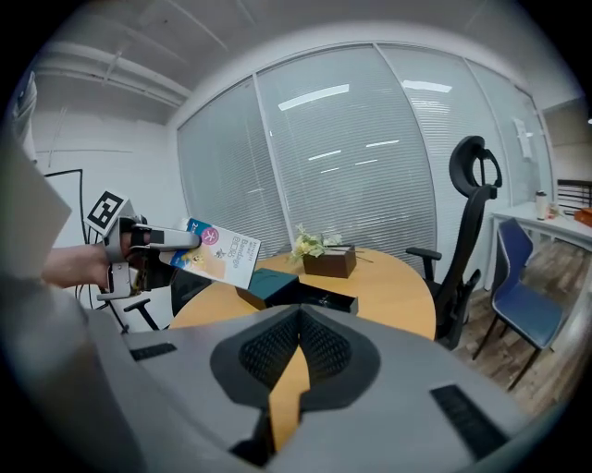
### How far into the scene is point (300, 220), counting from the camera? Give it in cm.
Approx. 102.2 centimetres.

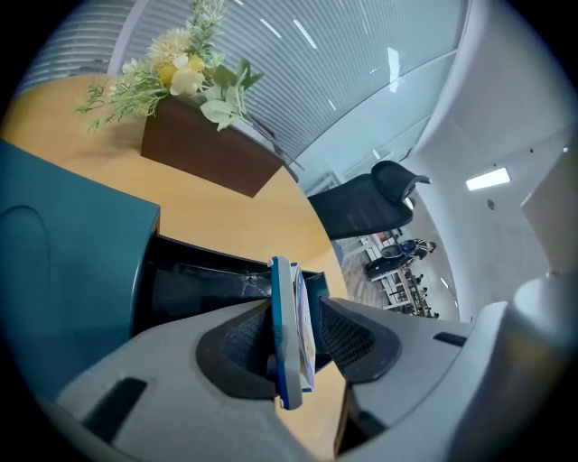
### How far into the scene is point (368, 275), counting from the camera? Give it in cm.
Approx. 299.1 centimetres.

